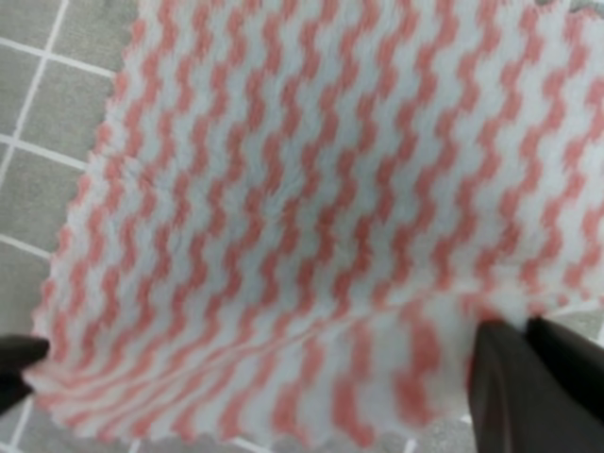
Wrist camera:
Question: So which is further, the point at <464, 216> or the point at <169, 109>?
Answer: the point at <169, 109>

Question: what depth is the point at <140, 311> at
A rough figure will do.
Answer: ~18 centimetres

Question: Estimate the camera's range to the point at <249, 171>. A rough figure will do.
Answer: ~21 centimetres

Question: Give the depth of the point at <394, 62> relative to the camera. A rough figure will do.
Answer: ~21 centimetres

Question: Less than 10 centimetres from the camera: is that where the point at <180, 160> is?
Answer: no

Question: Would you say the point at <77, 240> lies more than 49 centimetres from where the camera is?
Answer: no

